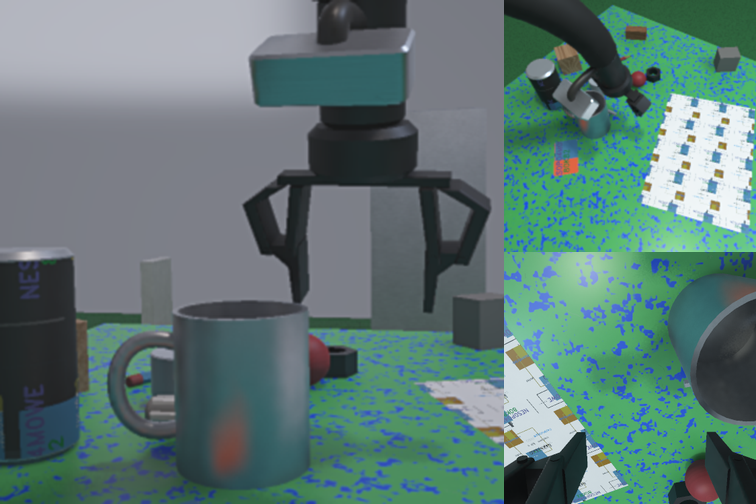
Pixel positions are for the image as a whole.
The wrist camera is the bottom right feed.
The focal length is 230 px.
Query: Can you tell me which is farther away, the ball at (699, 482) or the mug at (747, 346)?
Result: The ball is the farther one.
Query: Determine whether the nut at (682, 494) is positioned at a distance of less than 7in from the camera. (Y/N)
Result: N
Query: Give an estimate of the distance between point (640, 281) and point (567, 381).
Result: Looks like 4.3in.
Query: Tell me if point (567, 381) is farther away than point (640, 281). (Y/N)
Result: Y
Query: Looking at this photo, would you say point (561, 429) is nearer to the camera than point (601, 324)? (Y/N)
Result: N
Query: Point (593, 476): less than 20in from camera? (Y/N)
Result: Y
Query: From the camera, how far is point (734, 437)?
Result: It's 9.8in away.
